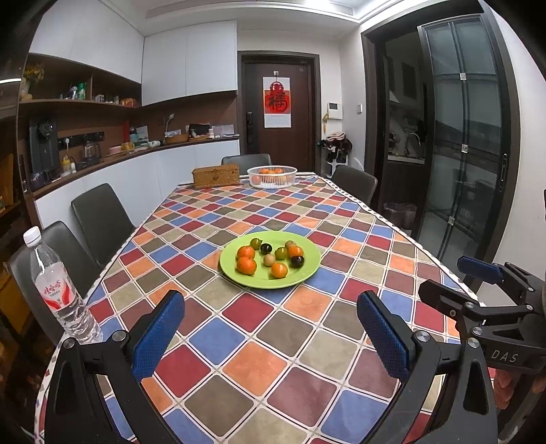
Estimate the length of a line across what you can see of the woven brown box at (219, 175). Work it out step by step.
True size ~ 25.0 cm
Edge pixels: (193, 179), (239, 173)
Apparent size = sqrt((239 - 193)**2 + (179 - 173)**2) = 46 px
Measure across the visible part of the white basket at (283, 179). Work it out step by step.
True size ~ 23.6 cm
Edge pixels: (249, 177), (295, 176)
Apparent size = sqrt((295 - 249)**2 + (177 - 176)**2) = 46 px
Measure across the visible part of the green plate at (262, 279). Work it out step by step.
True size ~ 21.9 cm
Edge pixels: (219, 259), (320, 259)
Apparent size = 320 - 219 = 101 px
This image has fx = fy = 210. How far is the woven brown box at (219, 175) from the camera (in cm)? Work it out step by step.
Depth = focal length * true size / apparent size = 210 * 25.0 / 46 = 114.1 cm
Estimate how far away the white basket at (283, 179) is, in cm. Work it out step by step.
Depth = focal length * true size / apparent size = 210 * 23.6 / 46 = 107.7 cm
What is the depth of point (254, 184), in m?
1.049
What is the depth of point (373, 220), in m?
0.665
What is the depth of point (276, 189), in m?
0.997
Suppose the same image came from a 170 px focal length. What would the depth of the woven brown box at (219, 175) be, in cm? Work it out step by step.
Depth = focal length * true size / apparent size = 170 * 25.0 / 46 = 92.4 cm
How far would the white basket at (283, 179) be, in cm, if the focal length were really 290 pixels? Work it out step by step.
Depth = focal length * true size / apparent size = 290 * 23.6 / 46 = 148.8 cm
